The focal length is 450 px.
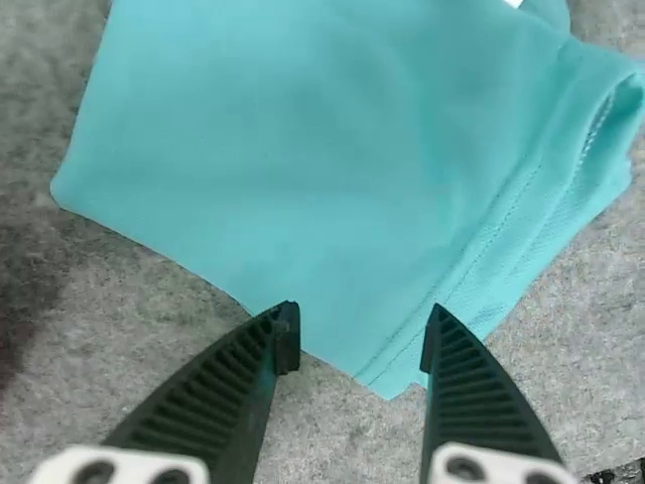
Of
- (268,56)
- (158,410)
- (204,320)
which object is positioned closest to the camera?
(158,410)

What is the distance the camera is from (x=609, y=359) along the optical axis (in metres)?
0.24

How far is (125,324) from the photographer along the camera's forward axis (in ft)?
0.72

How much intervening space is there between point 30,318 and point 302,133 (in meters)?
0.16

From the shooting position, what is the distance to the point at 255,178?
0.17 m

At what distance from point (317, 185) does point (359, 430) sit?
0.467 feet

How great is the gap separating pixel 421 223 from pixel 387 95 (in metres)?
0.05

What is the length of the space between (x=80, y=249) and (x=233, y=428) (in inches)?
6.20

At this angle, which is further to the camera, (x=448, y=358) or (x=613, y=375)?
(x=613, y=375)

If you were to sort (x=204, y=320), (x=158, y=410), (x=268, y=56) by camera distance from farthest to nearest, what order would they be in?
(x=204, y=320) → (x=268, y=56) → (x=158, y=410)

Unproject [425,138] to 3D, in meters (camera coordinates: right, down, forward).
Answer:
(0.034, -0.038, 0.165)

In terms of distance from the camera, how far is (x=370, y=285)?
7.07 inches

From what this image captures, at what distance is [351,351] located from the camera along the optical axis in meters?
0.19

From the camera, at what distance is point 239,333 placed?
0.11 m

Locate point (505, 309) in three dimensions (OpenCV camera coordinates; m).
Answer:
(0.064, 0.025, 0.168)

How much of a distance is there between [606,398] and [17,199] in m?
0.31

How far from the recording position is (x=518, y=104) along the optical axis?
6.11 inches

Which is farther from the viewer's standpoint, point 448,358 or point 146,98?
point 146,98

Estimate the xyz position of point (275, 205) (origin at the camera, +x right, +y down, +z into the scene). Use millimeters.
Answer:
(-21, -14, 173)

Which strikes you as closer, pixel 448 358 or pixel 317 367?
pixel 448 358

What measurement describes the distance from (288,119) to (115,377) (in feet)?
0.52

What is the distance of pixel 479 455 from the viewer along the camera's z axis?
0.08 meters

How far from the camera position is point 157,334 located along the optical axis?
0.725 feet
